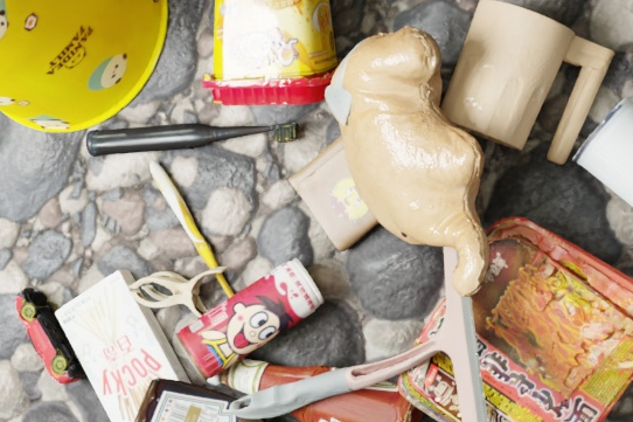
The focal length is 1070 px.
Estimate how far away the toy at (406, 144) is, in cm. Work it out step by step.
Endpoints: (365, 39), (474, 294)
True size ≈ 22.8 cm
Size in pixels = √((474 − 365)² + (294 − 39)²) = 277 px
Depth = focal length × true size ÷ size in pixels = 1070 × 22.8 ÷ 277 = 88.1 cm
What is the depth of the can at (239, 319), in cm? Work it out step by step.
Endpoints: (185, 358), (312, 278)
True size ≈ 13.8 cm
Size in pixels = √((312 − 185)² + (358 − 278)²) = 150 px
Depth = focal length × true size ÷ size in pixels = 1070 × 13.8 ÷ 150 = 98.4 cm
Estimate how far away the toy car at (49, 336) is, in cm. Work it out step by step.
Endpoints: (25, 288), (70, 383)
True size ≈ 10.5 cm
Size in pixels = √((70 − 25)² + (383 − 288)²) = 105 px
Depth = focal length × true size ÷ size in pixels = 1070 × 10.5 ÷ 105 = 107.0 cm
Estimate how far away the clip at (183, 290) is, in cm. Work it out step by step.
Endpoints: (129, 285), (223, 277)
True size ≈ 9.1 cm
Size in pixels = √((223 − 129)² + (285 − 277)²) = 94 px
Depth = focal length × true size ÷ size in pixels = 1070 × 9.1 ÷ 94 = 103.6 cm
